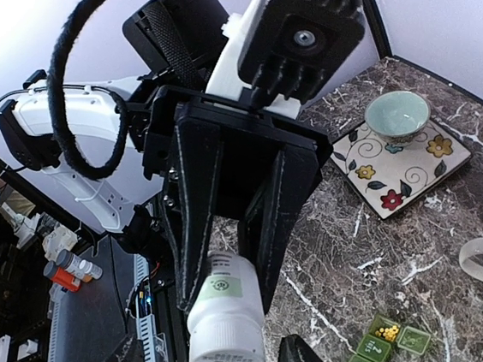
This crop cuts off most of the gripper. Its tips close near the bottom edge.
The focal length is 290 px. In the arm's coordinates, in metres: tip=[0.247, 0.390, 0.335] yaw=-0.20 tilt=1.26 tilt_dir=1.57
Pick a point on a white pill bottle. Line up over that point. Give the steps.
White pill bottle: at (227, 315)
Spot straight below the gripper: (211, 349)
Error right in the picture: about 0.010 m
Error up in the picture: about 0.009 m
Picture right, in the arm's axes = (cos(yaw), sin(yaw)) = (cos(-0.20), sin(-0.20)) = (0.980, -0.199)
Picture up, in the arm's axes = (-sin(yaw), cos(yaw)) = (0.199, 0.980)
Move = error right * picture right + error up * picture up = 0.010 * (0.980, -0.199) + 0.009 * (0.199, 0.980) = (0.012, 0.007) m
New position = tip + move = (0.247, 0.390) + (0.012, 0.007) = (0.259, 0.397) m
Distance to move = sqrt(0.012^2 + 0.007^2) = 0.014 m
Lined up to begin with (within 0.02 m)? 0.014 < 0.02, so yes
